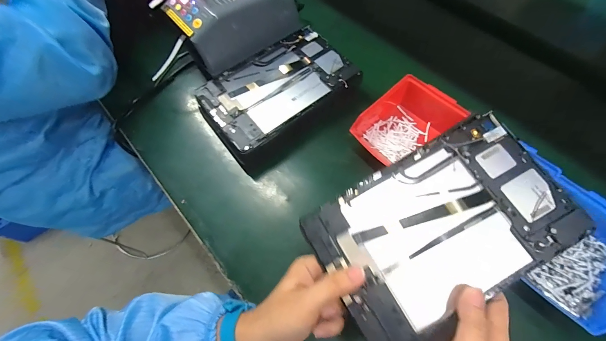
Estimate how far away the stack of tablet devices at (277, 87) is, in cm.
46.1
